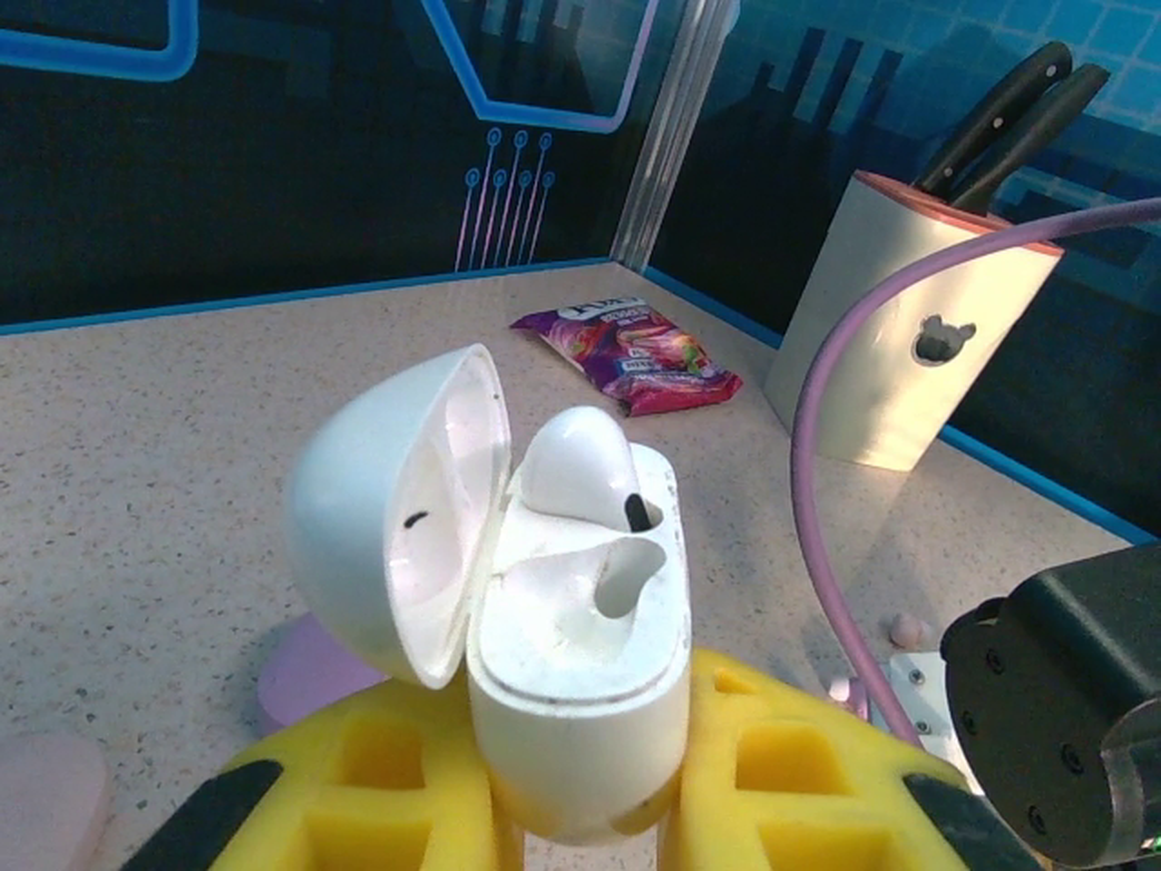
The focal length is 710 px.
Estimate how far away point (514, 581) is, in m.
0.070
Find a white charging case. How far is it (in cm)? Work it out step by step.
Position in the image: (425, 563)
Endpoints: (355, 399), (685, 736)
Size in pixels = √((685 − 355)² + (736 − 399)²) = 472 px
Real size ≈ 4.4 cm
Depth = focal length × real size / size in pixels = 710 × 4.4 / 472 = 6.6 cm
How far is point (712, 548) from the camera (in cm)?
43.1
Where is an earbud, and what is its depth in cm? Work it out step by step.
Position in the image: (577, 476)
Endpoints: (528, 451), (636, 475)
Size in pixels = √((636 − 528)² + (475 − 451)²) = 111 px
Real size ≈ 1.3 cm
Depth = focal length × real size / size in pixels = 710 × 1.3 / 111 = 8.3 cm
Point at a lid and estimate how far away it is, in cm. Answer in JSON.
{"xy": [396, 485], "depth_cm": 6.1}
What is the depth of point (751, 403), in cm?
62.6
